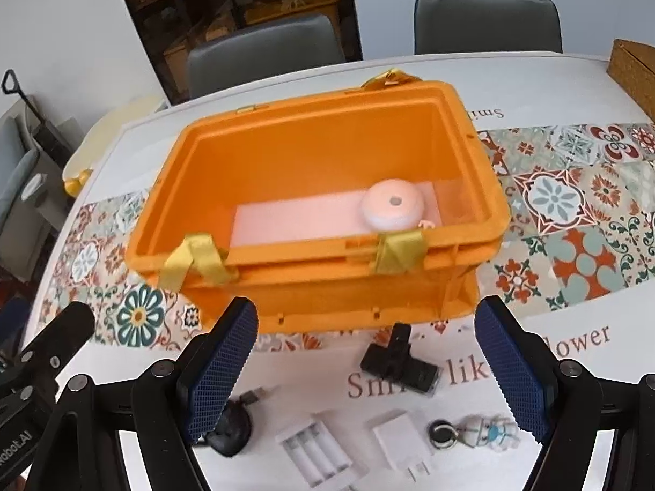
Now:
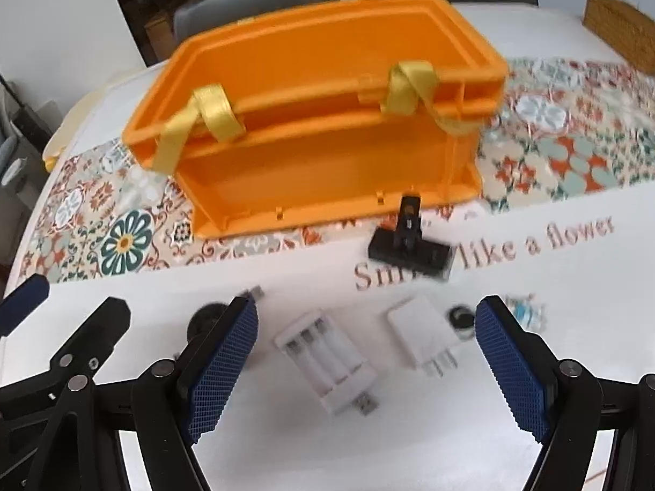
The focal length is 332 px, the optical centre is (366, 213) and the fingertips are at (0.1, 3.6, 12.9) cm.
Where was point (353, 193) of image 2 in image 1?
[351, 307]
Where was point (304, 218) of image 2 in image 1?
[304, 326]
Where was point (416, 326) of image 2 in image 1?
[397, 441]
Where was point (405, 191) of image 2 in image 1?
[400, 309]
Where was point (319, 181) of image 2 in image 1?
[316, 300]
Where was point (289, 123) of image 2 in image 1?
[282, 268]
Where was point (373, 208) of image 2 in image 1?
[369, 322]
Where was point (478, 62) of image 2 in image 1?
[478, 197]
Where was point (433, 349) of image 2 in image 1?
[410, 462]
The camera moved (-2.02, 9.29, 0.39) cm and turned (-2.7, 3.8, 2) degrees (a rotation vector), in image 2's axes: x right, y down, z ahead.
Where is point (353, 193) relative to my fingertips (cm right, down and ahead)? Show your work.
Match in image 1: (351, 307)
Lens distortion: small
With the camera's turn undone = (351, 307) rotated by (2.7, -3.8, -2) degrees = (332, 292)
Shift in y = 292 - 193 = 99 px
Pixels from centre = 292 - 213 = 79 px
Depth = (focal length * move down - pixels from centre * move ahead) / shift = (332 * 9.29 - 79 * 0.39) / 99 = (3084.28 - 30.81) / 99 = 3053.47 / 99 = 30.8 cm
Right of the camera = (x - centre x) * depth / focal length = (353 - 366) * 30.8 / 332 = -1.2 cm
Down from the camera = (y - centre y) * depth / focal length = (193 - 213) * 30.8 / 332 = -1.9 cm
From the fingertips = (right, down, depth) - fingertips = (-1.2, -1.9, 30.8) - (0.1, 3.6, 12.9) = (-1.3, -5.5, 17.9) cm
Would the fingertips close on that exact spot? no
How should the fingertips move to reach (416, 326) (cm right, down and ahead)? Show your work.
Match in image 1: (397, 441)
Lens distortion: too large to triangulate
Depth by eye ≈ 22.7 cm
Right of the camera ≈ 3.6 cm
Down from the camera ≈ 8.1 cm
From the fingertips = (right, down, depth) - fingertips = (3.6, 8.1, 22.7) - (0.1, 3.6, 12.9) = (3.5, 4.5, 9.8) cm
Would the fingertips close on that exact spot? no
